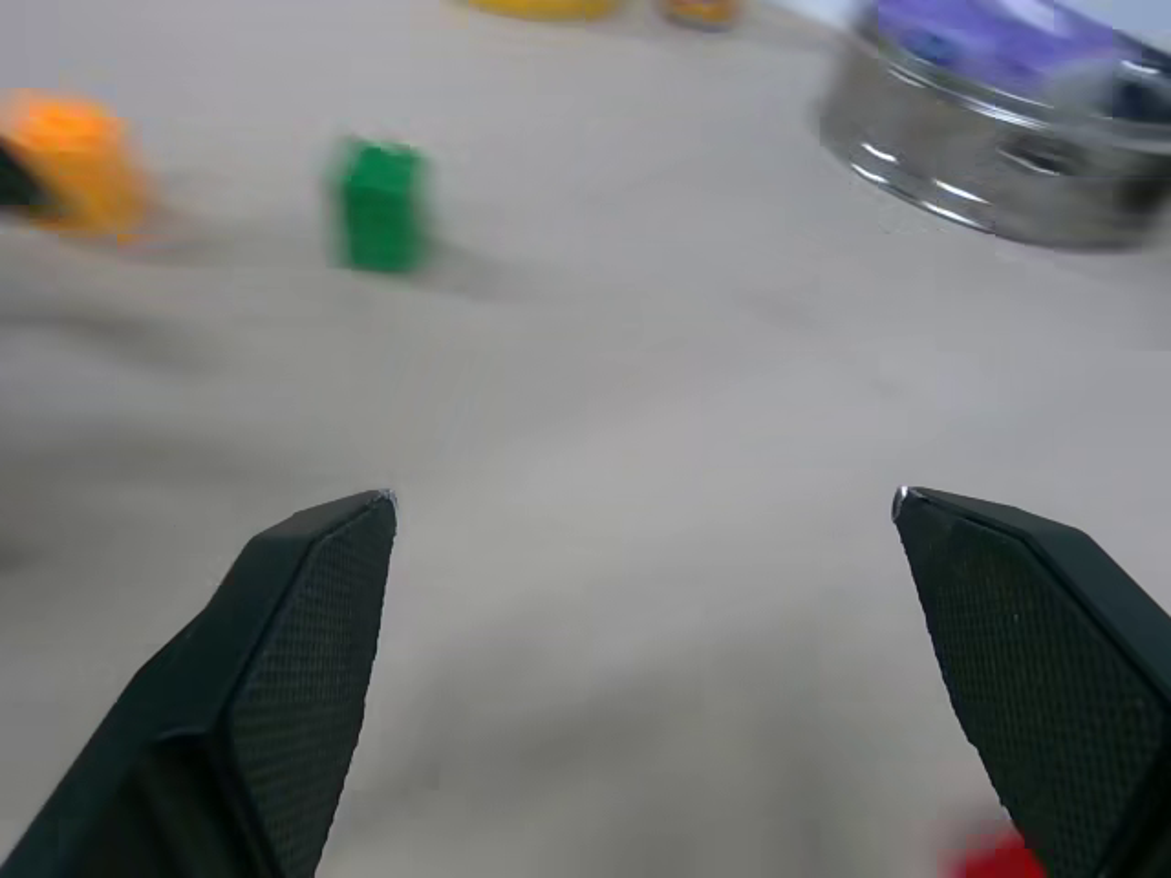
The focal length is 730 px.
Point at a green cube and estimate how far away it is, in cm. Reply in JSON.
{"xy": [383, 207], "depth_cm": 25.9}
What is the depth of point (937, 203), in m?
0.380
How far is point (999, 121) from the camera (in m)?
0.372
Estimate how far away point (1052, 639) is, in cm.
6.9
